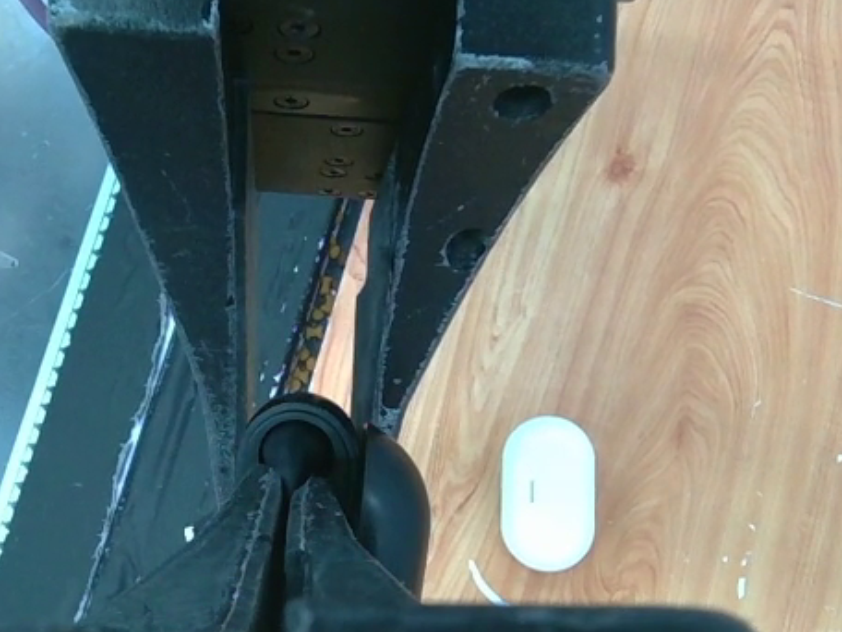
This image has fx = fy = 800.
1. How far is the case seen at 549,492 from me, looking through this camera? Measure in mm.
339mm
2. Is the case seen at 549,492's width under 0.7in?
no
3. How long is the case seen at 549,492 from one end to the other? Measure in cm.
6.7cm
